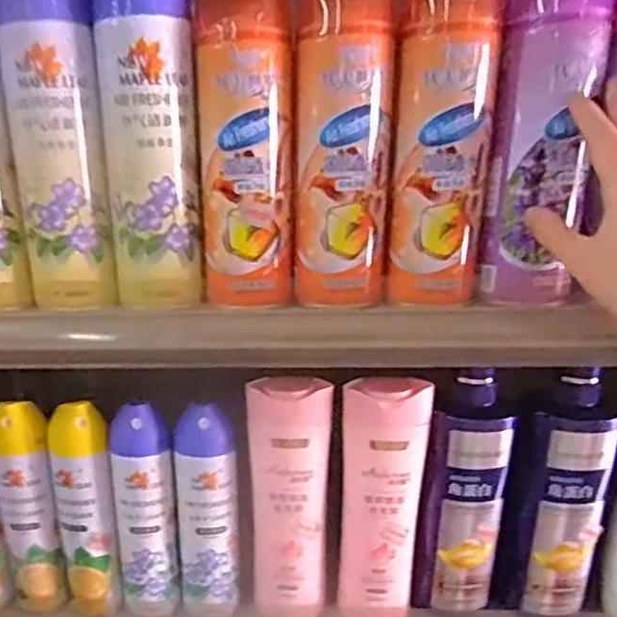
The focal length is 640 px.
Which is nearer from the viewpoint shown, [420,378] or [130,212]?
[130,212]

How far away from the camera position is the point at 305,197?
0.464 m

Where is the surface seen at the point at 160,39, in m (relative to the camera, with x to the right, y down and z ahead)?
(-0.096, -0.164, 0.434)

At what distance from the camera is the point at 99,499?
503mm

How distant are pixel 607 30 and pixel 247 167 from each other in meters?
0.232

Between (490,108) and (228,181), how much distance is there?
0.578 ft

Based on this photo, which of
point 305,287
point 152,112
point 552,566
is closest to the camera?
point 152,112

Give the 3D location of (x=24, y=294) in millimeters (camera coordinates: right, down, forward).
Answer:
(-213, -9, 468)

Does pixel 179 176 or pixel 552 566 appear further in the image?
pixel 552 566

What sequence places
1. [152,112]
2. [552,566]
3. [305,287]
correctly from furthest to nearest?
1. [552,566]
2. [305,287]
3. [152,112]

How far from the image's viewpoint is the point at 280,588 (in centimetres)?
51.8

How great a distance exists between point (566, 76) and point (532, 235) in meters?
0.093

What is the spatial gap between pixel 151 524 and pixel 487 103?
1.298ft

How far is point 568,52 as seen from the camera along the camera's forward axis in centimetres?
44.5

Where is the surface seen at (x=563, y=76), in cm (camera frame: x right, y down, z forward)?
(15.1, -13.4, 44.6)

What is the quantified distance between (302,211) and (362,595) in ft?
1.062

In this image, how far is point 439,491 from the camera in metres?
0.514

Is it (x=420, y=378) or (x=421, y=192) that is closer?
(x=421, y=192)

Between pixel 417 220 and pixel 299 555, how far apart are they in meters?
0.279

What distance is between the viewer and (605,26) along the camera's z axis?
17.78 inches

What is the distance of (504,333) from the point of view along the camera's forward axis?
0.455 m

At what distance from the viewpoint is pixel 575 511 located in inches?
20.47

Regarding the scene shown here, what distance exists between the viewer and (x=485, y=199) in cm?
48.0
